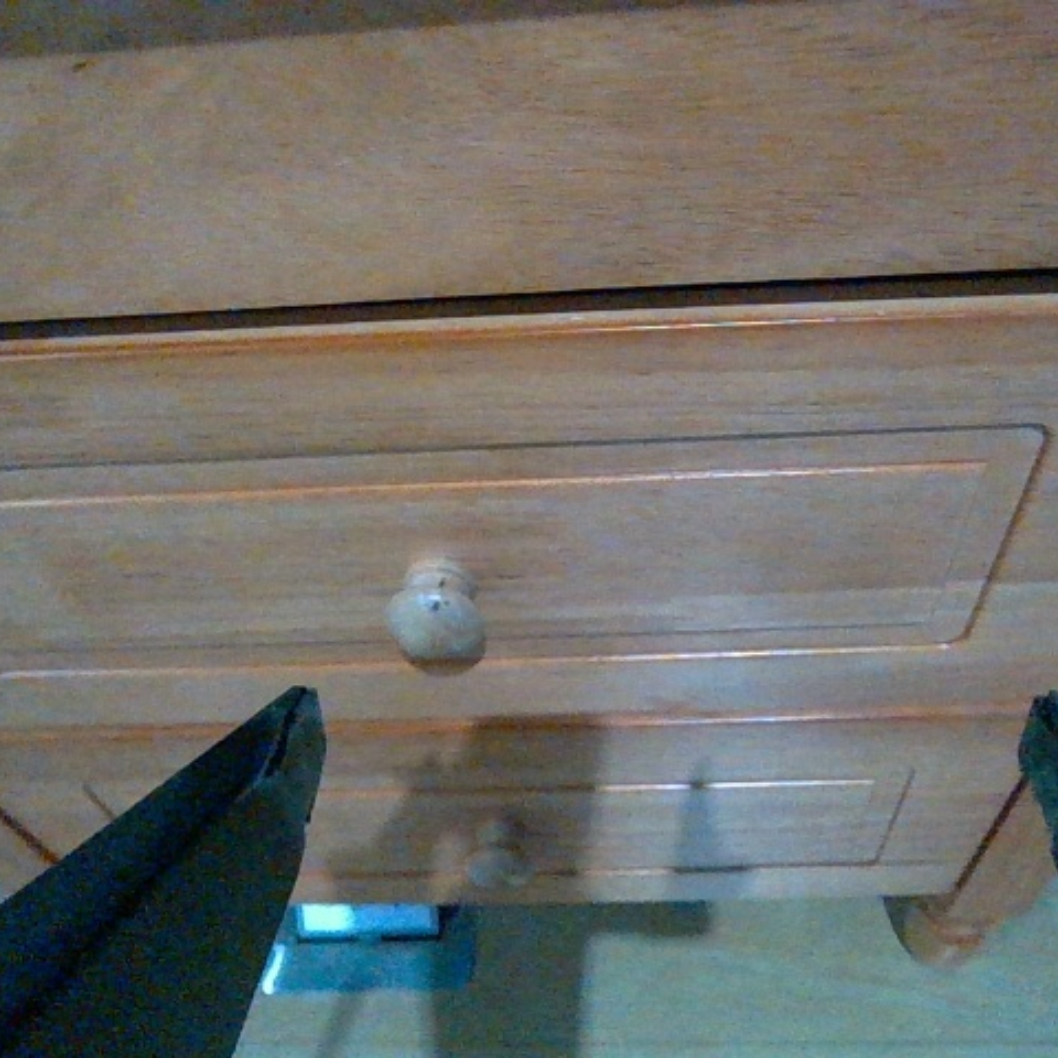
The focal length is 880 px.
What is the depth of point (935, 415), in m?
0.20
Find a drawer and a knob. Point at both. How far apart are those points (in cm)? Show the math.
Drawer: pixel (726, 532), depth ≈ 22.6 cm
Knob: pixel (433, 618), depth ≈ 23.9 cm
Difference across the image ≈ 8.1 cm
Depth difference = 23.9 - 22.6 = 1.3 cm
Distance = √(difference across the image² + depth difference²) = √(8.1² + 1.3²) = 8.2 cm
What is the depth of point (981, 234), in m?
0.17
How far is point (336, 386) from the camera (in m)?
0.20
